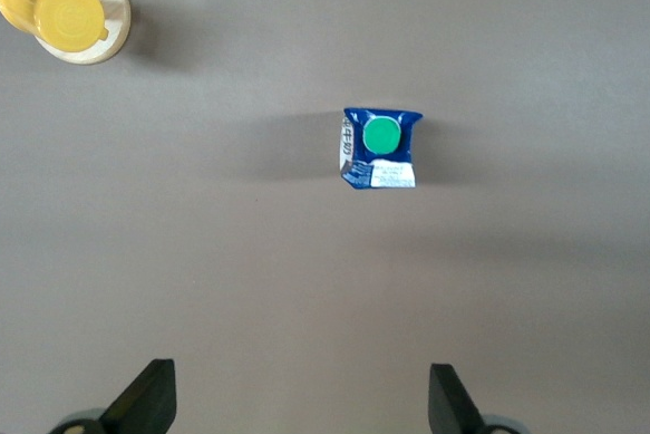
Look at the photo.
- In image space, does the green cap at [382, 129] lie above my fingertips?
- yes
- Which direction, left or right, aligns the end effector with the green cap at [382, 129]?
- right
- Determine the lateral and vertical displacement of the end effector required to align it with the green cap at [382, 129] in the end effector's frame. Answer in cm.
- right 5.6 centimetres, up 12.5 centimetres
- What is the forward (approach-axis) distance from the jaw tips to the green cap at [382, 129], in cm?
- 22.7 centimetres
